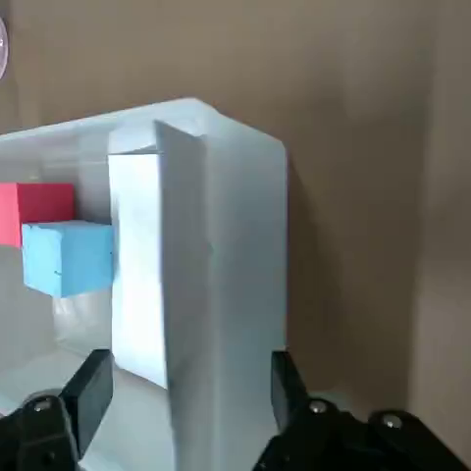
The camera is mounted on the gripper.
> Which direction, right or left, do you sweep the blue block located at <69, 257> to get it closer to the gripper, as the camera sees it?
right
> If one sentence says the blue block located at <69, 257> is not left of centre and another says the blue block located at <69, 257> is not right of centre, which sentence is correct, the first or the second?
the second
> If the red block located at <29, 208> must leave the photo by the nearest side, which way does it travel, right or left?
left
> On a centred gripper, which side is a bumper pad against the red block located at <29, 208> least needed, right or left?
right
